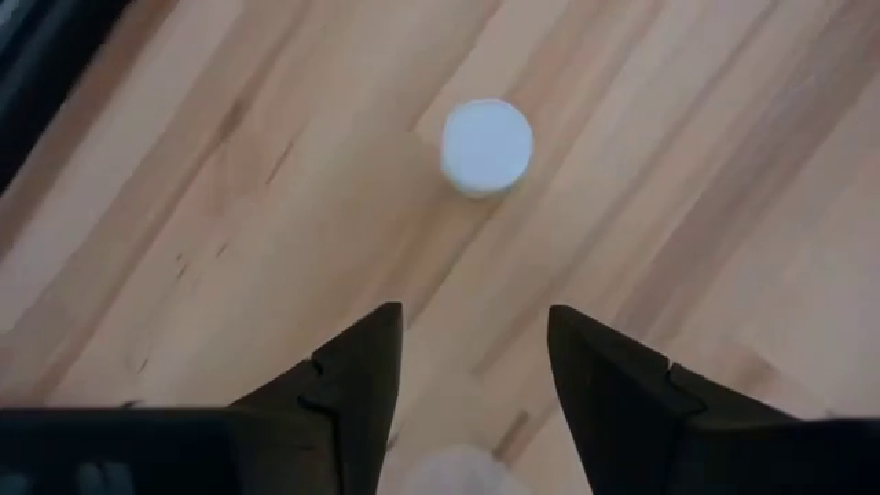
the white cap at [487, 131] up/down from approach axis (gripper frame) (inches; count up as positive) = 1.7
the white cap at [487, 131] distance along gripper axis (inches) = 1.3
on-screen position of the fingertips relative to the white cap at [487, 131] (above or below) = below
